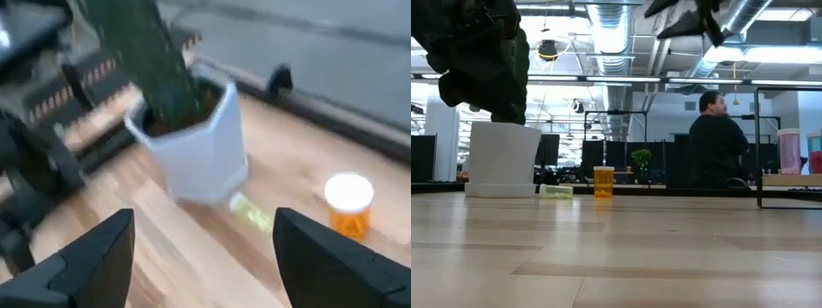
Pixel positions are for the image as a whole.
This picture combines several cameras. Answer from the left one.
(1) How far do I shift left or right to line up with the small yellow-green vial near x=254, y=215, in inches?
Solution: 3.6 to the right
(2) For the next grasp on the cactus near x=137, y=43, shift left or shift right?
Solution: left
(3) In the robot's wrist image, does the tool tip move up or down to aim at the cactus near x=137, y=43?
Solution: up
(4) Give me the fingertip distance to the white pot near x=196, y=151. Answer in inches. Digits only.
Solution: 12.4
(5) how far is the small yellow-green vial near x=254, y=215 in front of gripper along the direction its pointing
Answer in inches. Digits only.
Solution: 12.0
